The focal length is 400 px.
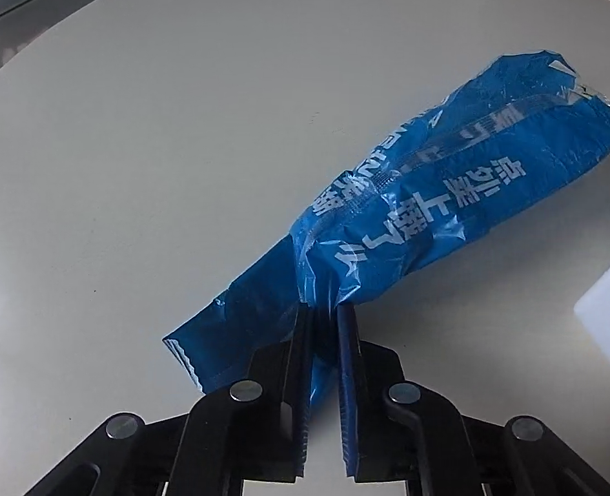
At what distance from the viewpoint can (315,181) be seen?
16.4 centimetres

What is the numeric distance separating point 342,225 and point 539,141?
0.264 ft

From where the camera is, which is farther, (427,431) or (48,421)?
(48,421)

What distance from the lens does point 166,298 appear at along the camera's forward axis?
0.141 metres

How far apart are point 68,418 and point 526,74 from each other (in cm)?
22.4

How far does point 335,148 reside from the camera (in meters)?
0.173

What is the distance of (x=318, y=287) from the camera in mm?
116

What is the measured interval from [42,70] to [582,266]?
374 mm

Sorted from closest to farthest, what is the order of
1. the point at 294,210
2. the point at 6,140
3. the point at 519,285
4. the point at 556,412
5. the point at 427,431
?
the point at 427,431 < the point at 556,412 < the point at 519,285 < the point at 294,210 < the point at 6,140

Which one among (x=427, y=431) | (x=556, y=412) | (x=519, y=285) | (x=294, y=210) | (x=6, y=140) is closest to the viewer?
(x=427, y=431)

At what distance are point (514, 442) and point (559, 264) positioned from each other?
0.330 ft

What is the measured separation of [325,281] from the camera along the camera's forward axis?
117 millimetres

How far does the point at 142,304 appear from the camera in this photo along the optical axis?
140mm

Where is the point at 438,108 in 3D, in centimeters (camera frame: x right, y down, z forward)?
(4.9, -5.1, 13.3)

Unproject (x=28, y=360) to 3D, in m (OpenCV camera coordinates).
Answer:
(-0.114, 0.048, 0.129)

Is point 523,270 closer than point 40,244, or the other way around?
point 523,270

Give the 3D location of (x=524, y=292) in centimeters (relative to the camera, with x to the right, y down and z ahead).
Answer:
(8.1, 1.8, 13.0)

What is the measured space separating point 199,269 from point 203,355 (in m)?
0.039

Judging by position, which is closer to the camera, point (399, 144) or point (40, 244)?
point (399, 144)

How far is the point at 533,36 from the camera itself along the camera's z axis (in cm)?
22.1

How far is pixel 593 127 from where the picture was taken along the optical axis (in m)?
0.121

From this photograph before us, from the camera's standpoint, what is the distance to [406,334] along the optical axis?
128mm
